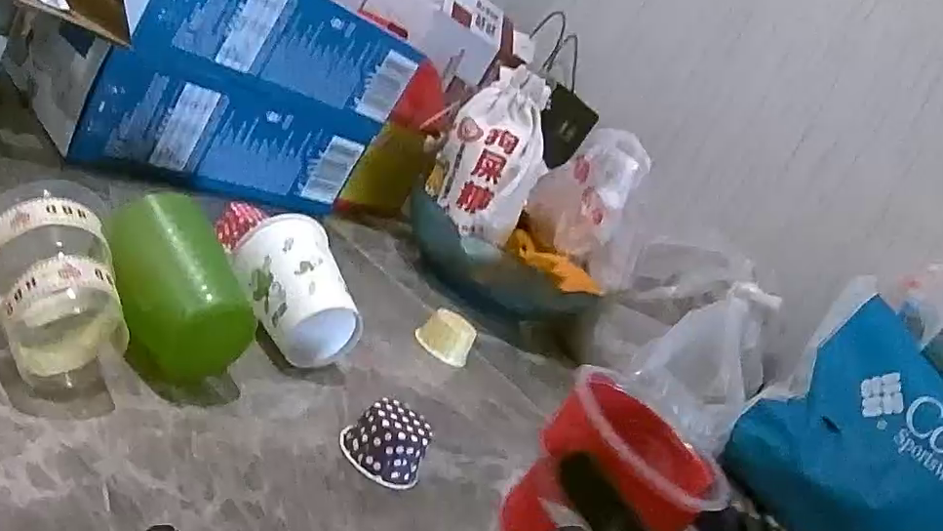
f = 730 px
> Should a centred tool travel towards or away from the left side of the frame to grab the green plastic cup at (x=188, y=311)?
towards
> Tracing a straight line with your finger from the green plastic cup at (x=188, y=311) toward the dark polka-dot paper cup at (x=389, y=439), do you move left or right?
right
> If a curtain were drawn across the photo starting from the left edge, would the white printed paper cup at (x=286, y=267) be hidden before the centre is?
yes
